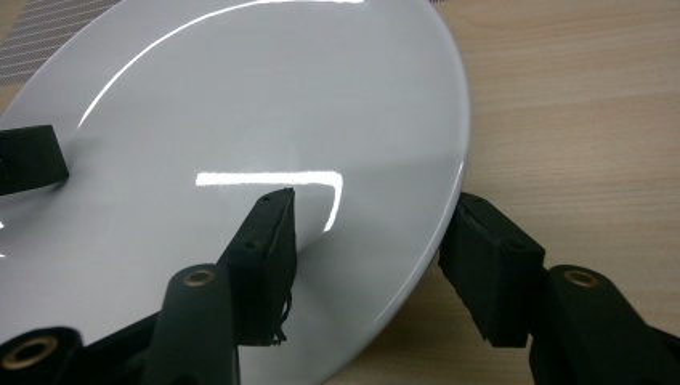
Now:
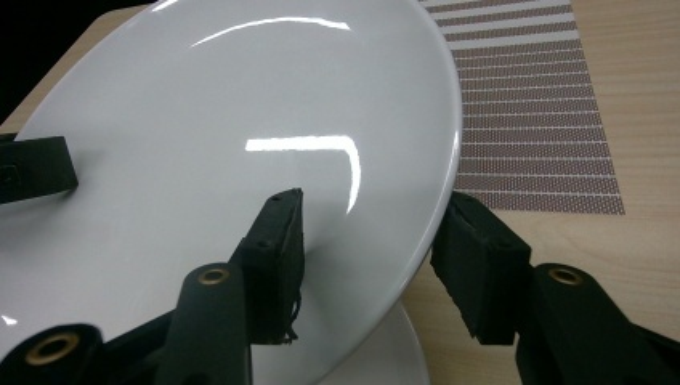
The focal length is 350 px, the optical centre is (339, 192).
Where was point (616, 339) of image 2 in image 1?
on the gripper
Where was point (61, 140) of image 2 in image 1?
moved
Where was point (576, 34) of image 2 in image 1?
out of view
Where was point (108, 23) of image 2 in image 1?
out of view
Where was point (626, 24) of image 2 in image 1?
out of view
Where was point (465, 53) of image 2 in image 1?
out of view
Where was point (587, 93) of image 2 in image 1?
out of view
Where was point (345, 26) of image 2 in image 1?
out of view
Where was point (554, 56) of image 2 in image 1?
out of view
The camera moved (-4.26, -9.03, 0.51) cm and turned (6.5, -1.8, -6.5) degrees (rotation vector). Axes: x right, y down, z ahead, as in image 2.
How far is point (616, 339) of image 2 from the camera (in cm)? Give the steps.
In image 1: it moves with the camera, so can't triangulate
Depth by eye: about 5.2 cm
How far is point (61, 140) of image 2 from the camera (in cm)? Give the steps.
In image 1: it moved, so can't triangulate
Depth by eye: about 14.8 cm
